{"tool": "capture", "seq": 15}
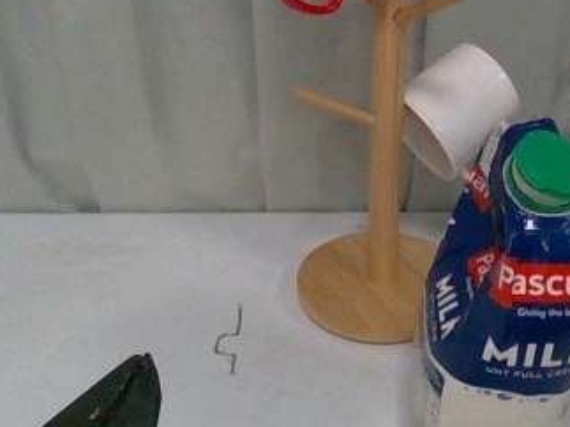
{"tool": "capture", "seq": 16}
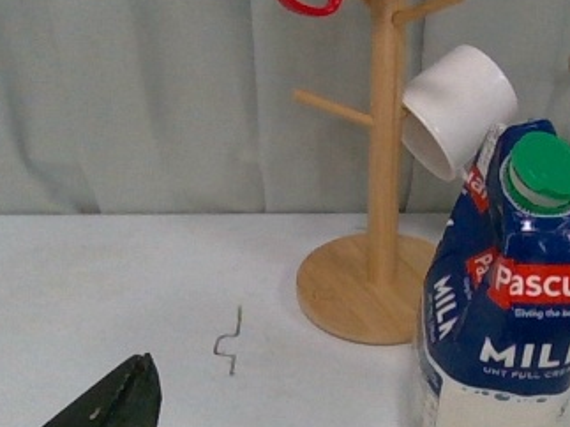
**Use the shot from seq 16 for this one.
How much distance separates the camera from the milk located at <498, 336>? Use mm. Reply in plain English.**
The milk located at <498, 336> sits 275 mm from the camera.

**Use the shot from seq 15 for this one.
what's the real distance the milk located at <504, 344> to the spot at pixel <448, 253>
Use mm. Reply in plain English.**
Taking depth into account, the milk located at <504, 344> and the spot at pixel <448, 253> are 71 mm apart.

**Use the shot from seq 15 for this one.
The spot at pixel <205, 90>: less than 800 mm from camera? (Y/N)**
Y.

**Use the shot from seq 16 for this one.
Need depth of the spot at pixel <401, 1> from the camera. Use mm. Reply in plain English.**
The range from the camera to the spot at pixel <401, 1> is 405 mm.

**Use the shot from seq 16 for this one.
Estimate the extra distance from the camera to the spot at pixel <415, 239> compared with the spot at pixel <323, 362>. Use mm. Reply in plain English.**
The spot at pixel <415, 239> is farther from the camera than the spot at pixel <323, 362> by 93 mm.

